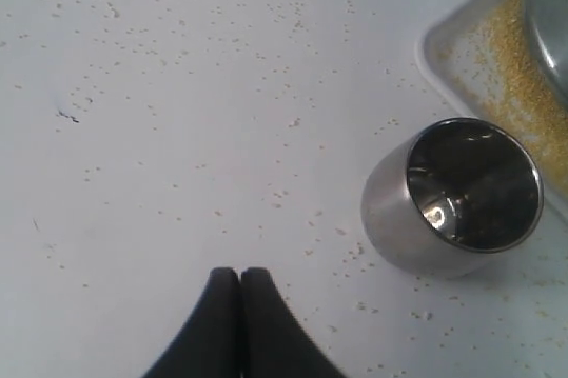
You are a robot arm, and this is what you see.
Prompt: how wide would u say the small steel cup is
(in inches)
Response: Just about 3.7 in.

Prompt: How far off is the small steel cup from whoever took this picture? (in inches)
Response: Roughly 12.2 in from the viewpoint.

